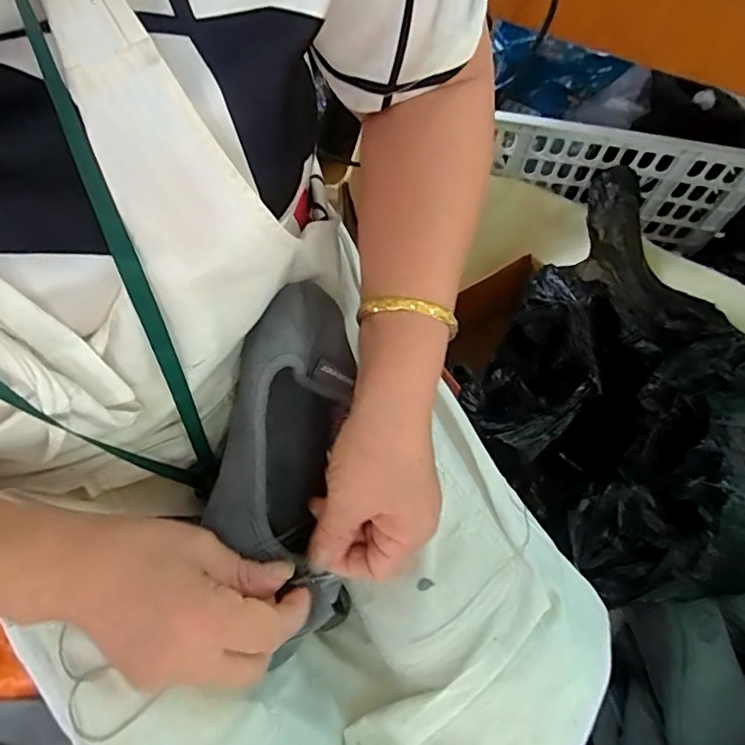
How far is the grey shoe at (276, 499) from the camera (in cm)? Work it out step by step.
Edges: (286, 285), (274, 668)
Actual span across the view ~ 23.8 cm
Span in pixels = sqrt((286 - 274)**2 + (668 - 285)**2) = 383 px
Focal length ~ 550 px
Depth = focal length * actual span / span in pixels = 550 * 23.8 / 383 = 34.2 cm
